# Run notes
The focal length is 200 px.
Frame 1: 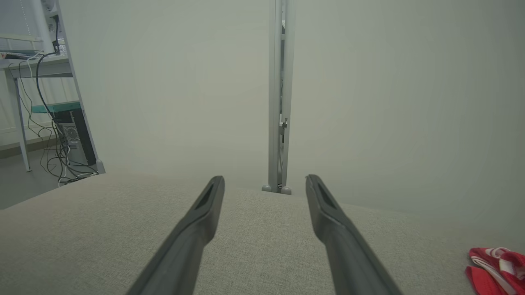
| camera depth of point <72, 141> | 118.1 centimeters |
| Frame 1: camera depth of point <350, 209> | 41.6 centimeters |
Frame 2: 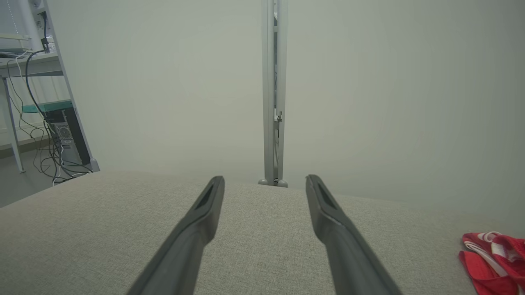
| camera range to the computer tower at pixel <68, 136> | 114.0 centimeters |
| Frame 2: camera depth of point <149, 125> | 85.2 centimeters |
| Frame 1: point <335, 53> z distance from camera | 57.8 centimeters |
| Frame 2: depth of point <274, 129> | 71.5 centimeters |
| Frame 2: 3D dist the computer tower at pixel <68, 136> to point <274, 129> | 124.9 centimeters |
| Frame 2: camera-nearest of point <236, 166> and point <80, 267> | point <80, 267> |
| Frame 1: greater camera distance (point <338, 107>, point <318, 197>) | point <338, 107> |
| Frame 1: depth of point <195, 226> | 7.3 centimeters |
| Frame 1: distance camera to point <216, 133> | 77.9 centimeters |
